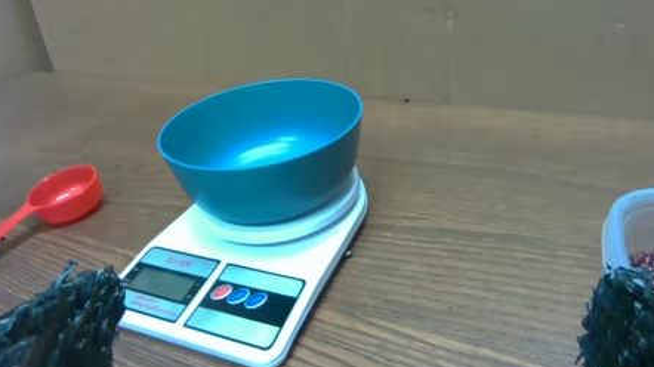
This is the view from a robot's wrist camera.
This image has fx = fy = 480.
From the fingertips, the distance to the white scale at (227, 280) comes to 281 millimeters.
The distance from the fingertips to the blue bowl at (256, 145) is 389 millimeters.
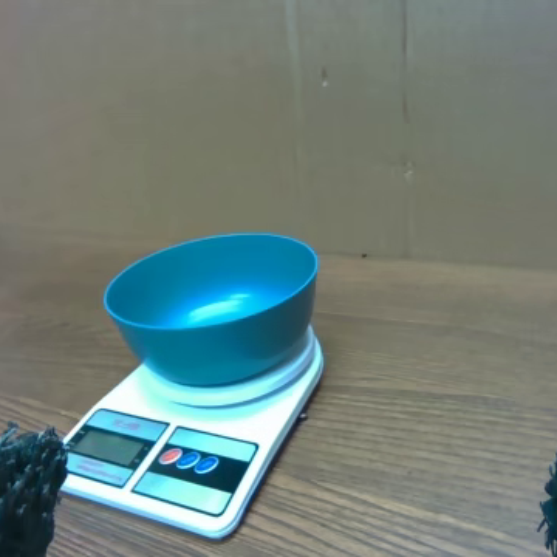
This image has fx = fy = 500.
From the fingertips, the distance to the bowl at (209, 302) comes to 389 millimeters.
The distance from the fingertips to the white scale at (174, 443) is 283 millimeters.
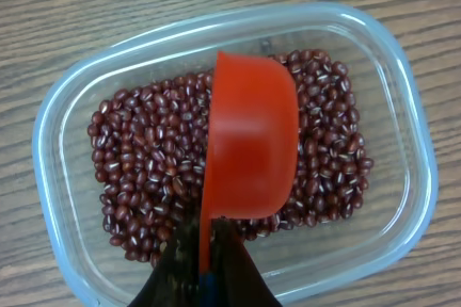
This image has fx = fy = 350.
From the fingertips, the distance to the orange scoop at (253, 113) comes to 40 millimeters.
